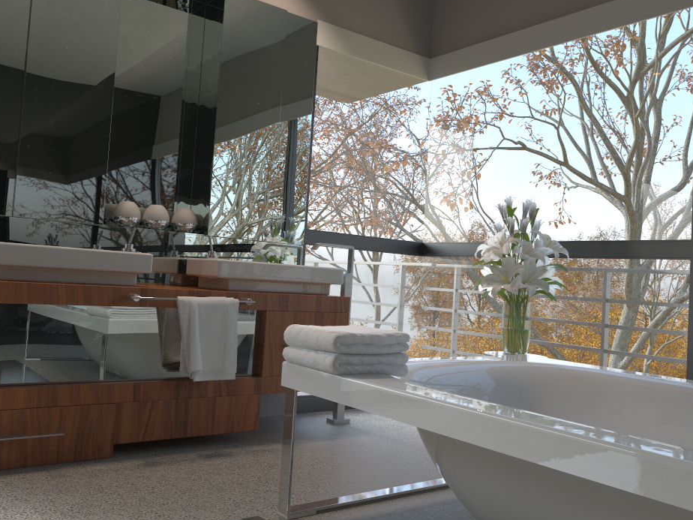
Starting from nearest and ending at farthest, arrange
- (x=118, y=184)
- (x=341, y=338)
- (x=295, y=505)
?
(x=341, y=338)
(x=295, y=505)
(x=118, y=184)

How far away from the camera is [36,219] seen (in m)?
2.99

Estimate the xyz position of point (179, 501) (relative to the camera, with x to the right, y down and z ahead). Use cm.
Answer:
(-57, 83, 229)

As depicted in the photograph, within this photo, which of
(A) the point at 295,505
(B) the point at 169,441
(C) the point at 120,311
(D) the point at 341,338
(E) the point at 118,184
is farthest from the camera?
(E) the point at 118,184

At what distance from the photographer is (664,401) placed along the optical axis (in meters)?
2.38

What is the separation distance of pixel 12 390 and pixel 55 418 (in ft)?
0.67

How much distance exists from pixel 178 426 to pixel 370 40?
2.62m

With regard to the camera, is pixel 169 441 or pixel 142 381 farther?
pixel 169 441

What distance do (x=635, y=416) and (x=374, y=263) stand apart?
7186 millimetres

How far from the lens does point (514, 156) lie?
6.30 m

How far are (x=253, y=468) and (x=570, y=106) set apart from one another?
4543mm

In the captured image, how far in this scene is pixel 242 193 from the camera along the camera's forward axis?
11.9 feet

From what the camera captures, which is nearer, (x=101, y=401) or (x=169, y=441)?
(x=101, y=401)

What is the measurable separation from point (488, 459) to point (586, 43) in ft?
40.6

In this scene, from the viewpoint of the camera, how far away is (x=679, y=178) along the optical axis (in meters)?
4.93

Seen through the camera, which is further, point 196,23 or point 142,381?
point 196,23

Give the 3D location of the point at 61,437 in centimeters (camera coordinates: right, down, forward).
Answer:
(-113, 70, 263)

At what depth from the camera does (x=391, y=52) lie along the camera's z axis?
169 inches

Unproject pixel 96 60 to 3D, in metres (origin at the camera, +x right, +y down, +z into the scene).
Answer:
(-1.19, -0.95, 3.12)

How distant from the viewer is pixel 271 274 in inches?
129

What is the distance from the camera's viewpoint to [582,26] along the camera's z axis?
359 centimetres

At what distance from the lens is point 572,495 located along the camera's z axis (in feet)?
5.41

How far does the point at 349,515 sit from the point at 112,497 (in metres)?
0.82
